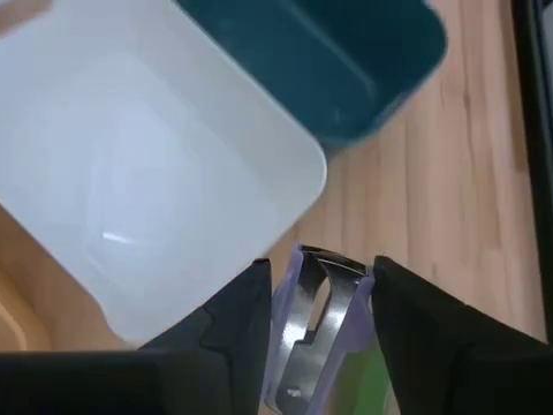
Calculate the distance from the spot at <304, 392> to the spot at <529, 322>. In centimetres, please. roughly 29.4 cm
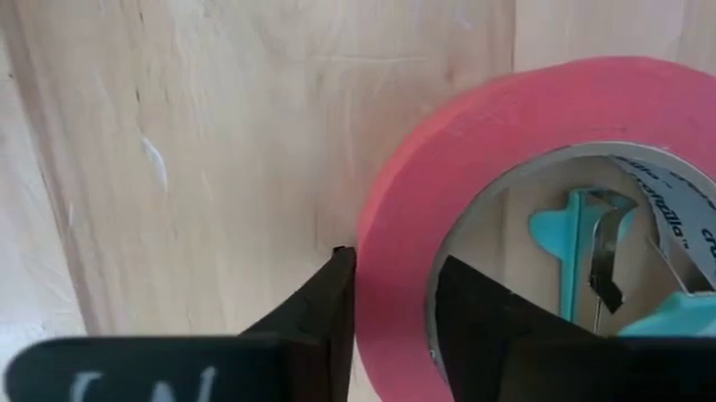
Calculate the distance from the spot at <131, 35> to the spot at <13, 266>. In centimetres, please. roughly 8.4 cm
